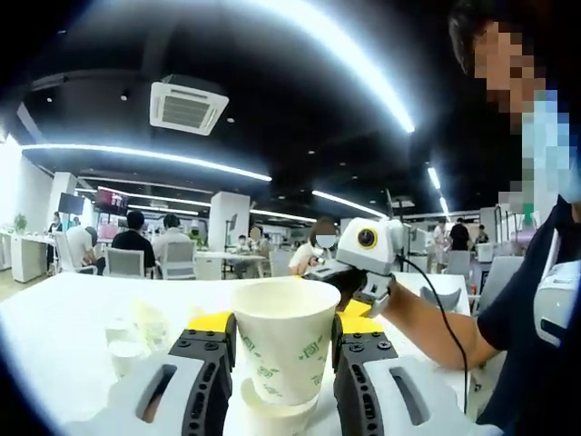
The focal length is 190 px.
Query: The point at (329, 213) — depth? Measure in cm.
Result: 566.9 cm
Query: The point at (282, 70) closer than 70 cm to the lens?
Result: No
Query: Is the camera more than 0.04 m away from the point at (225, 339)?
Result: Yes
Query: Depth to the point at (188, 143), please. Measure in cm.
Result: 284.6 cm
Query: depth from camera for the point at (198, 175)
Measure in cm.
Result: 444.3 cm
